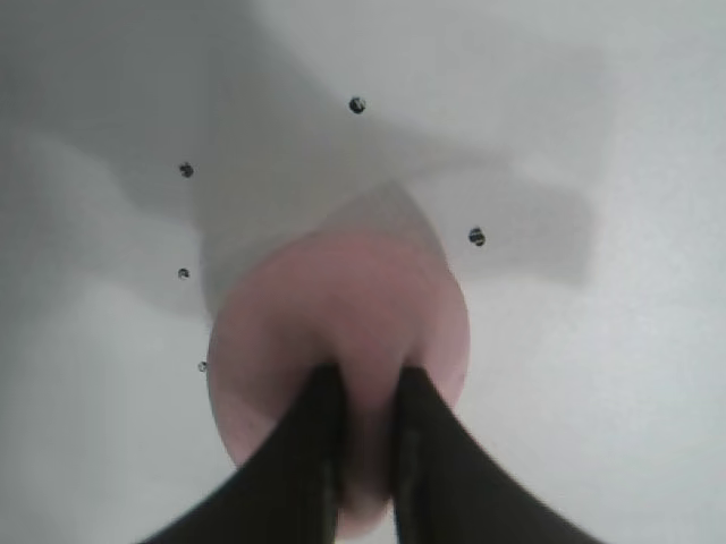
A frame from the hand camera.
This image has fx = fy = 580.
How far off is pixel [457, 509] from whoever took this picture? Say it as you would aloud.
Seventy-one millimetres.
So how much further back is pixel [543, 486] than pixel [301, 373], then? Say it as you would aloud.
Forty-one millimetres.
How far are pixel [412, 466] and pixel [319, 372] from each other? Say it as you would aloud.
Thirty millimetres.
